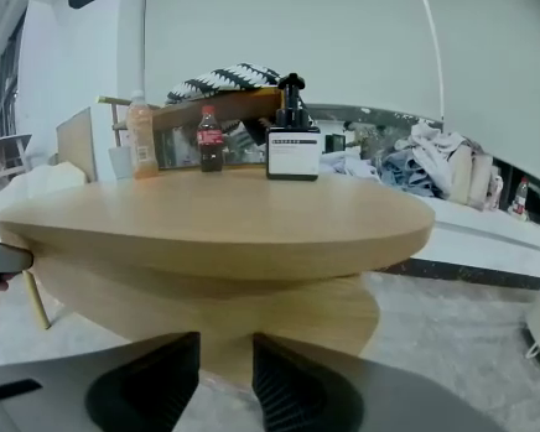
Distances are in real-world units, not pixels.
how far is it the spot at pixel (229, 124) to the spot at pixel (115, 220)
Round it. 85 cm
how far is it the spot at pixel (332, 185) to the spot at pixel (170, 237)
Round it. 18 cm
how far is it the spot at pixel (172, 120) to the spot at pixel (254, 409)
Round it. 97 cm
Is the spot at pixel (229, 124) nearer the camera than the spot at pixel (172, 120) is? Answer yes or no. No
